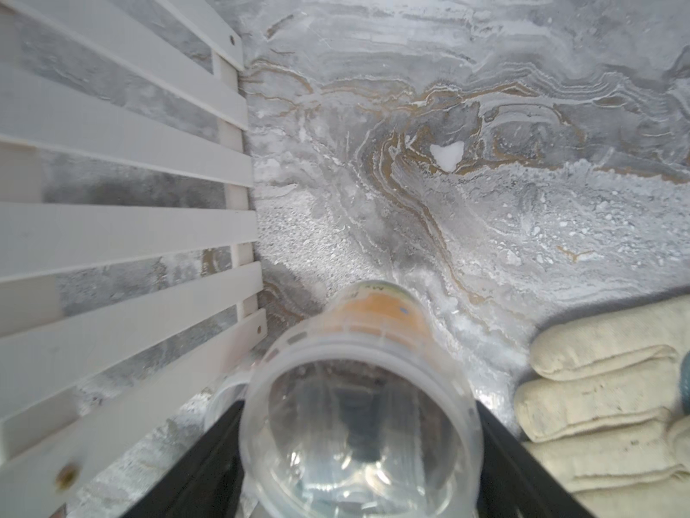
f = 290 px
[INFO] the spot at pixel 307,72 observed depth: 8in
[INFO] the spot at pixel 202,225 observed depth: 7in
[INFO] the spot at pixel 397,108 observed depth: 8in
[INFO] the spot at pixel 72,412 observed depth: 4in
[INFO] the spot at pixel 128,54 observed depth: 5in
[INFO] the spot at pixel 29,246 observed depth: 4in
